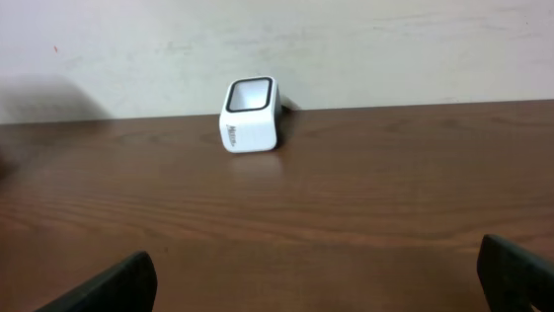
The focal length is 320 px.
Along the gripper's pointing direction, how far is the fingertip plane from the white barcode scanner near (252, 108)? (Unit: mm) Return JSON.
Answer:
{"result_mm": 414}
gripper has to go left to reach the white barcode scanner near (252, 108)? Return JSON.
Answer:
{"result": true}
